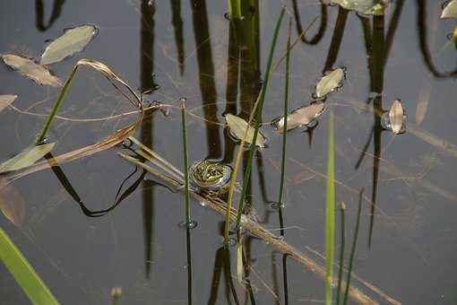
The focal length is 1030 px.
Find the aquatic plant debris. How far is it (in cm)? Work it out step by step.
Pixel: (68, 44)
Endpoints: (39, 62), (95, 27)
Apparent size = sqrt((95 - 39)**2 + (62 - 27)**2) = 66 px
Physical size ~ 7.0 cm
Distance from the camera = focal length * physical size / apparent size = 1030 * 7.0 / 66 = 109.2 cm
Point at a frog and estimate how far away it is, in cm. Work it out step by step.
Pixel: (211, 177)
Endpoints: (189, 169), (228, 183)
Apparent size = sqrt((228 - 189)**2 + (183 - 169)**2) = 41 px
Physical size ~ 4.0 cm
Distance from the camera = focal length * physical size / apparent size = 1030 * 4.0 / 41 = 100.5 cm
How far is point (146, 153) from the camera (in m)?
1.02
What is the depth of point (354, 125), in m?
1.04
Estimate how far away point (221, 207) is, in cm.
97.8
